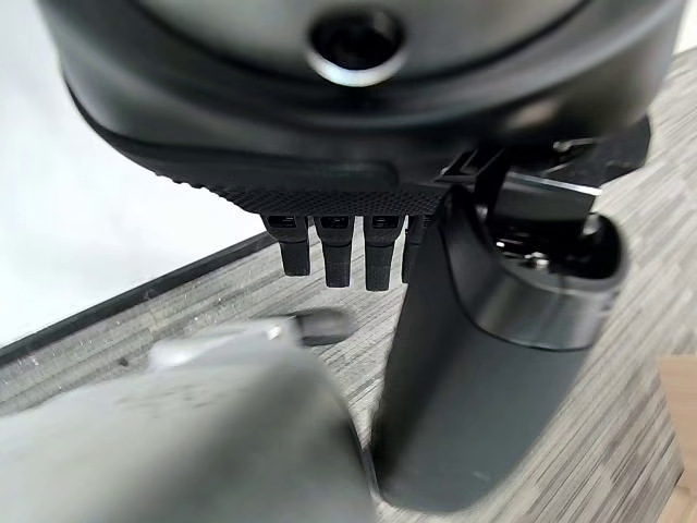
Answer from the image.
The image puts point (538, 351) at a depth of 0.057 m.
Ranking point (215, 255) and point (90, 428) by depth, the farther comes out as point (215, 255).
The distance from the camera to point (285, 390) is 0.129 m.
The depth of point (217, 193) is 0.079 m.
